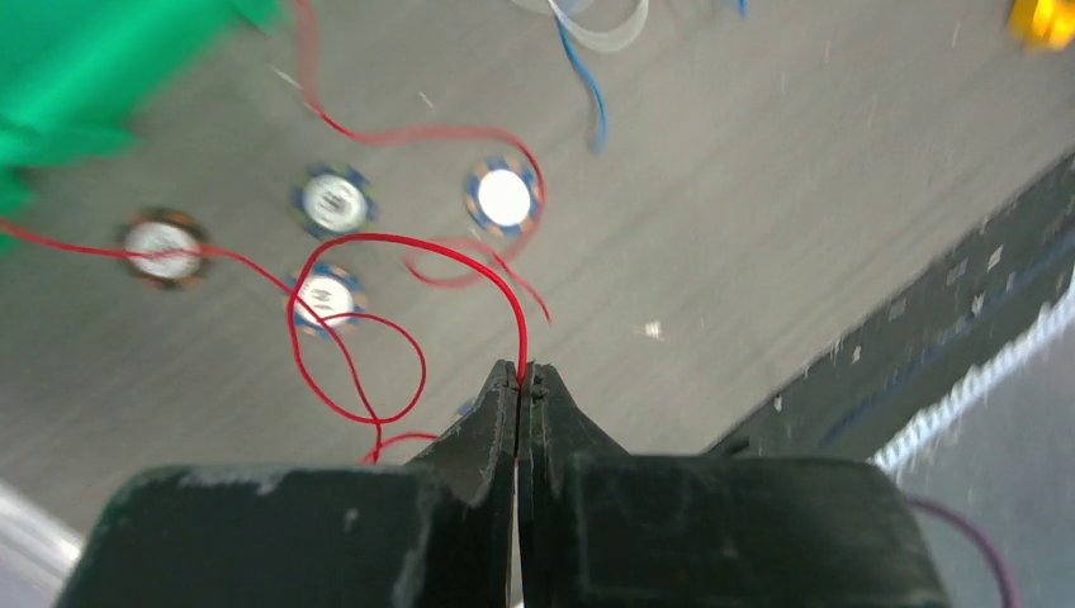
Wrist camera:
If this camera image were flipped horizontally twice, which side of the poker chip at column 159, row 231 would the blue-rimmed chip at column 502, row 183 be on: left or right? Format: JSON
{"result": "right"}

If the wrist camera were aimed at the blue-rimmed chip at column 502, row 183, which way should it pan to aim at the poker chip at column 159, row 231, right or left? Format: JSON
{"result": "left"}

